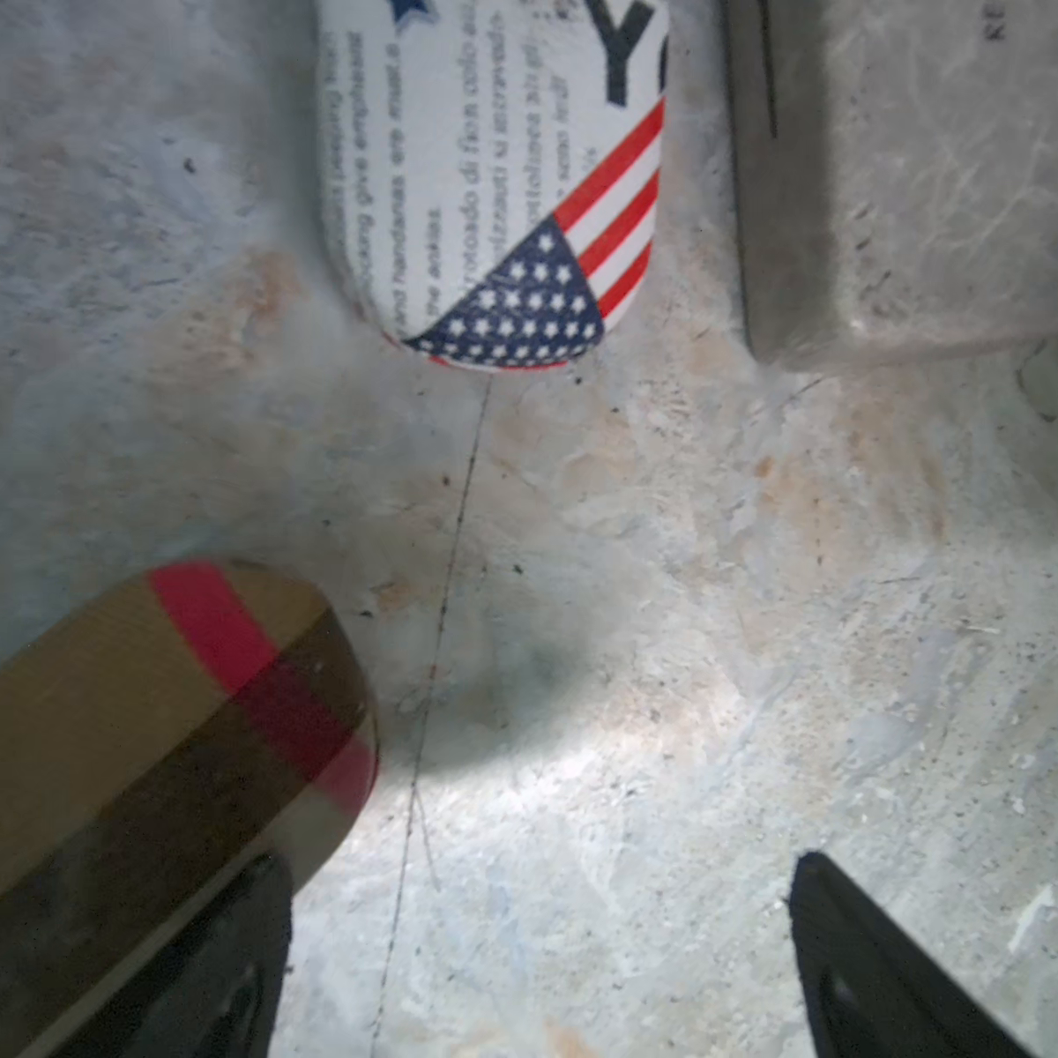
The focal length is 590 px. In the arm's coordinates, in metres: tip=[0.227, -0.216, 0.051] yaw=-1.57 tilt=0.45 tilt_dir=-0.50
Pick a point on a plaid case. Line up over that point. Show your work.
Plaid case: pixel (69, 778)
Going straight down, the gripper lands at: (496, 760)
Gap right in the image ≈ -0.073 m
Gap up in the image ≈ 0.015 m, ignoring height (the point only appears below the landing spot because of the viewpoint)
Image right, in the arm's axes = (cos(yaw), sin(yaw)) = (cos(-1.57), sin(-1.57)) = (0.001, -1.000)
Image up, in the arm's axes = (-sin(yaw), cos(yaw)) = (1.000, 0.001)
Move = gap right × image right + gap up × image up = -0.073 × (0.001, -1.000) + 0.015 × (1.000, 0.001) = (0.015, 0.073) m
Goal = tip + move = (0.227, -0.216) + (0.015, 0.073) = (0.242, -0.143) m
Distance to move = √(0.015² + 0.073²) = 0.075 m
Lined up before moving (within 0.02 m)? 0.075 ≥ 0.02, so no
